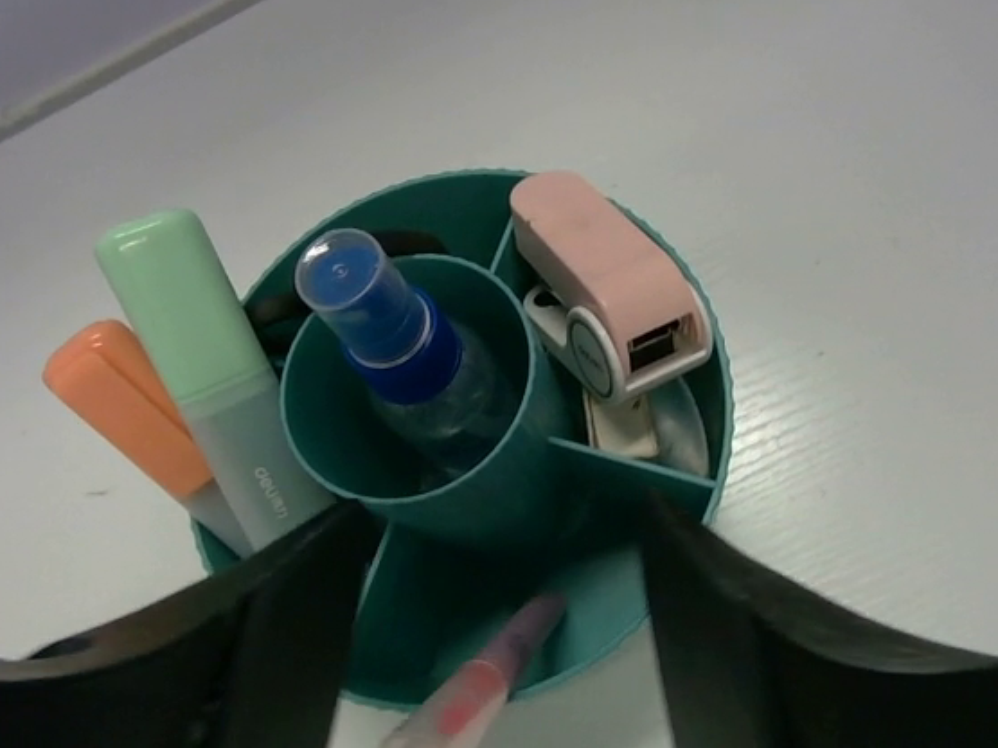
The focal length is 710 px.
The orange marker at pixel (x=101, y=373) is the target; the vertical direction the teal organiser cup at pixel (x=529, y=524) needs to travel in the image is up.
For the teal organiser cup at pixel (x=529, y=524) to get to the orange marker at pixel (x=101, y=373), it must be dragged across the image to the left.
Taking the blue-capped bottle at pixel (x=441, y=391) as reference, the green marker at pixel (x=160, y=265) appears on the left side in the photo.
Considering only the image's vertical axis, the way the teal organiser cup at pixel (x=529, y=524) lies from the green marker at pixel (x=160, y=265) is down.
Along the image's vertical axis, the blue-capped bottle at pixel (x=441, y=391) is displaced from the teal organiser cup at pixel (x=529, y=524) in this direction: up.
